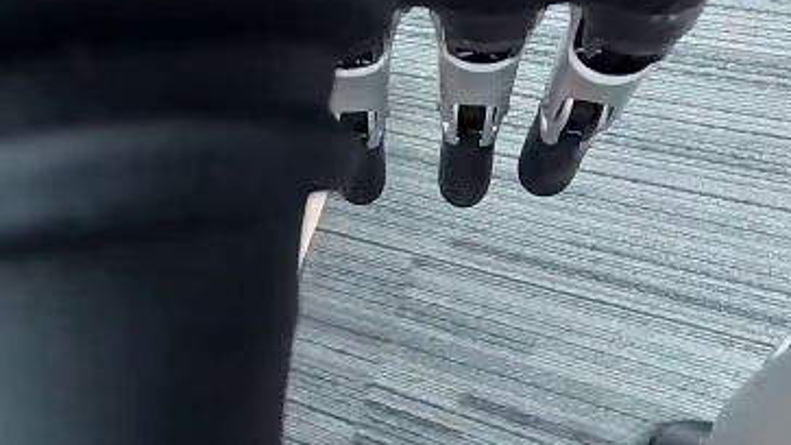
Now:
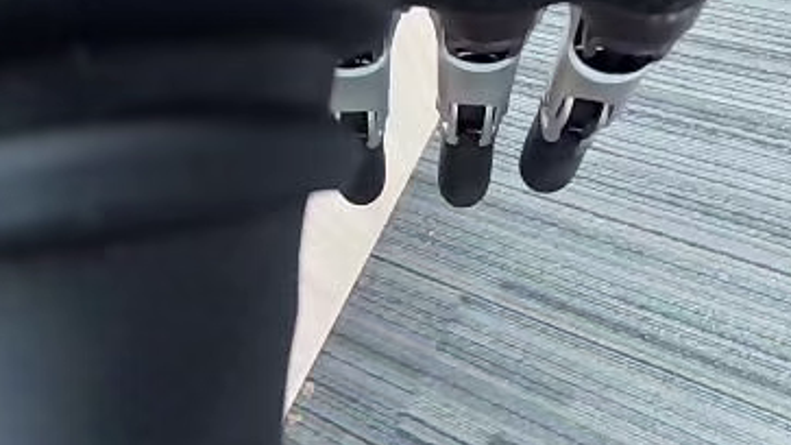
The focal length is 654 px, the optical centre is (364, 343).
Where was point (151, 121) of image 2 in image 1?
on the gripper
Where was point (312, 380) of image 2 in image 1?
hidden
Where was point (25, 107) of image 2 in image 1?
on the gripper
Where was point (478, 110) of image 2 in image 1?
on the gripper
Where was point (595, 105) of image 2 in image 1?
on the gripper
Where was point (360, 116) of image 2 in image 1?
on the gripper
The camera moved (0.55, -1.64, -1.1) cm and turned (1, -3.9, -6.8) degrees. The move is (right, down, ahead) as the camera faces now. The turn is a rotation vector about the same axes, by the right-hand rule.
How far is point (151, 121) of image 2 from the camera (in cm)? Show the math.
In image 1: it moves with the camera, so can't triangulate
Estimated depth ≈ 4.6 cm
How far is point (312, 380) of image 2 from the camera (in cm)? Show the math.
In image 1: hidden, so can't triangulate
Estimated depth ≈ 69.0 cm
